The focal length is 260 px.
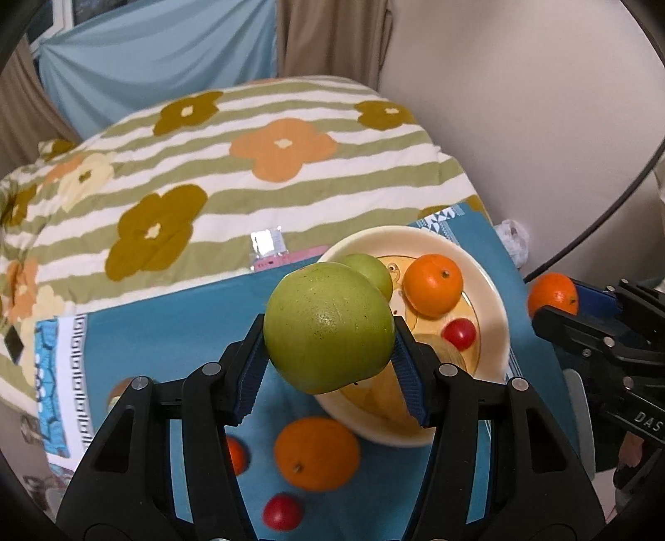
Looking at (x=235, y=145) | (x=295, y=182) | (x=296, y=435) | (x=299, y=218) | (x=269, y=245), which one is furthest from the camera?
(x=235, y=145)

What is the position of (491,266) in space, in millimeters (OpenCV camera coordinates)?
(194, 15, 267)

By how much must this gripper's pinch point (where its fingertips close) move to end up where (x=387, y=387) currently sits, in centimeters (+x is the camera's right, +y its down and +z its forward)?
(3.8, 5.4, 2.0)

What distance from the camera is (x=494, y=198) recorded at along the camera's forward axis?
74.0cm

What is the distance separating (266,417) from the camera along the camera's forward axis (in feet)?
0.572

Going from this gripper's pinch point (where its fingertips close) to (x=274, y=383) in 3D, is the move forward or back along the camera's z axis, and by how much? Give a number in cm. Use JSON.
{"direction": "forward", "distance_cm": 6.1}

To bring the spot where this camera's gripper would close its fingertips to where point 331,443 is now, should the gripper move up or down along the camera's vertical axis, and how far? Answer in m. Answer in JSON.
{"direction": "down", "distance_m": 0.084}

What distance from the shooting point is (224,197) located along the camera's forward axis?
1.756ft

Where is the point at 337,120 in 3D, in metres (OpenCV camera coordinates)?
(0.022, -0.428, 0.740)

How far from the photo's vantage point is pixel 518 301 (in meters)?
0.243

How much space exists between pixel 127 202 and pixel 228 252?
0.376 meters

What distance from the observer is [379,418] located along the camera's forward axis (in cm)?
16.8

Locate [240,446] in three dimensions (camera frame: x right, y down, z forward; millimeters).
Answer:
(-72, 153, 152)

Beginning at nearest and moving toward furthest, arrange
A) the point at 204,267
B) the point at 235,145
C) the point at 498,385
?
1. the point at 498,385
2. the point at 204,267
3. the point at 235,145

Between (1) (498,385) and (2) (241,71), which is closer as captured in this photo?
(1) (498,385)

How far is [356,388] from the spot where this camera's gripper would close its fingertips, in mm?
99

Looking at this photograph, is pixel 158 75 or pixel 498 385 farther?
pixel 158 75

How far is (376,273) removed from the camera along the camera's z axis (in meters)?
0.195

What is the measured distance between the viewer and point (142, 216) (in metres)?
0.491

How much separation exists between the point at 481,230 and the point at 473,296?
0.107 meters

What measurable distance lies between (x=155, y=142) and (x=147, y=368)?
0.791 meters

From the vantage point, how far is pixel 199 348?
0.199 metres

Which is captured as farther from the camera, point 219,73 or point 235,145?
point 219,73

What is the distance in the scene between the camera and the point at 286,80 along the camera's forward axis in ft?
2.794

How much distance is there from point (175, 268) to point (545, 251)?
3.202ft

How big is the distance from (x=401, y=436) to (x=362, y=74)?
1.454m

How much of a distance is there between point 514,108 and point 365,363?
85.7 cm
